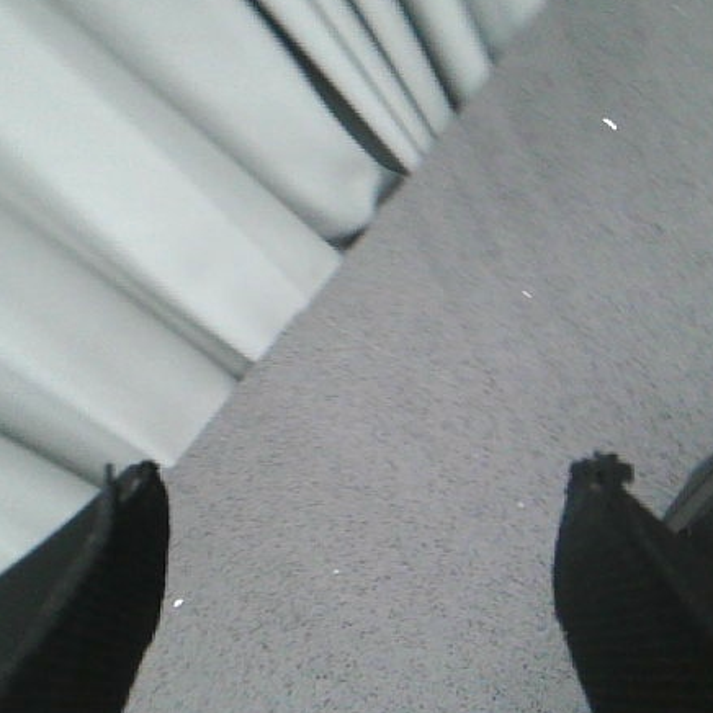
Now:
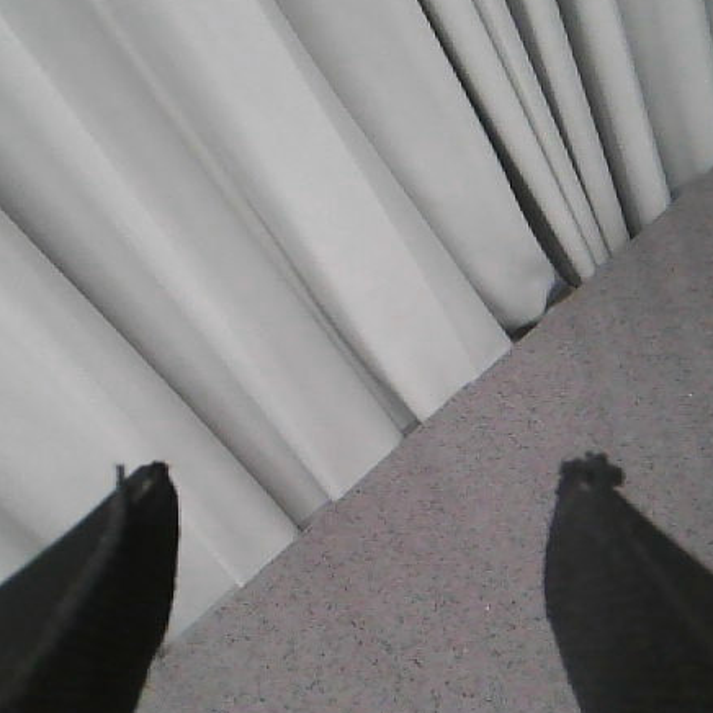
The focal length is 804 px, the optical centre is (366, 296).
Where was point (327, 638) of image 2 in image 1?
[171, 635]
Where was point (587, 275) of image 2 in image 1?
[412, 164]
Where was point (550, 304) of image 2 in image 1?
[378, 202]
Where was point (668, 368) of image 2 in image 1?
[501, 265]
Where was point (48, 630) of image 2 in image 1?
on the gripper
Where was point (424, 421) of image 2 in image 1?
[255, 361]
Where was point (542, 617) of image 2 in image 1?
[393, 574]
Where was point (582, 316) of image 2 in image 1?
[410, 215]
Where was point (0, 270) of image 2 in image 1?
out of view
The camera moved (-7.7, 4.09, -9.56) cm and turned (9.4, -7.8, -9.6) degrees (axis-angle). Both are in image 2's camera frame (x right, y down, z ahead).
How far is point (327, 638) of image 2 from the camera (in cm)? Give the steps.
In image 1: (171, 635)
Lens distortion: small
Without the rotation = (171, 635) rotated by (-9.4, 7.8, 9.6) degrees = (205, 758)
Shift in x = 205 - 327 = -122 px
Pixels from centre = 205 - 366 = -161 px
Depth = (focal length * move right - pixels from centre * move ahead) / shift = (804 * (-7.7) - (-161) * (-9.56)) / (-122) = (-6190.8 - 1539.16) / (-122) = -7729.96 / (-122) = 63.4 cm
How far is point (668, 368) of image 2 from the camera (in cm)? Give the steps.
In image 1: (501, 265)
Lens distortion: small
Without the rotation = (501, 265) rotated by (-9.4, 7.8, 9.6) degrees = (611, 432)
Shift in y = 432 - 368 = 64 px
Pixels from centre = 432 - 296 = 136 px
Depth = (focal length * move down - pixels from centre * move ahead) / shift = (804 * 4.09 - 136 * (-9.56)) / 64 = (3288.36 - (-1300.16)) / 64 = 4588.52 / 64 = 71.7 cm
